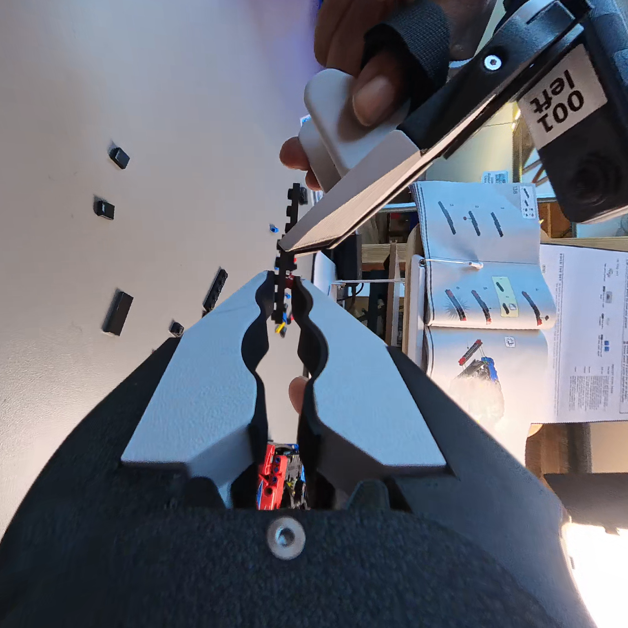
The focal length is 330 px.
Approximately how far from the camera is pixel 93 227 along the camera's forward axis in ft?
0.52

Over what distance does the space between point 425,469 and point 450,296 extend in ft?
1.55

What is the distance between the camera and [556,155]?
18.4cm

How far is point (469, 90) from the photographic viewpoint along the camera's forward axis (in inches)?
4.86

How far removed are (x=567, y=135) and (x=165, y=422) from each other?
0.22 m

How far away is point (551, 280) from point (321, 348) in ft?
1.95

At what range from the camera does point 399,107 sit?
0.14 m

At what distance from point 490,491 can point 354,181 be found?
0.364ft

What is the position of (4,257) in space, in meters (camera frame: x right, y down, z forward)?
(-0.125, -0.023, 0.121)

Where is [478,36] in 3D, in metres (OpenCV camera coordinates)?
(0.071, -0.122, 0.149)

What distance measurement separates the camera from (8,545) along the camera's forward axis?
1.92 inches

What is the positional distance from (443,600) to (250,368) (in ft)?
0.21

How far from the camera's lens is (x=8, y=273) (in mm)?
123

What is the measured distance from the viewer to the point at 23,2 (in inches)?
4.83

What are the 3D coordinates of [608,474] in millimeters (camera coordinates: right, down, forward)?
(399, 220, 492)

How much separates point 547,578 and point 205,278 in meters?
0.24

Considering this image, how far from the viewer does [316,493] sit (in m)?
0.34

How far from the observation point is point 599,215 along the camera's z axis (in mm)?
178
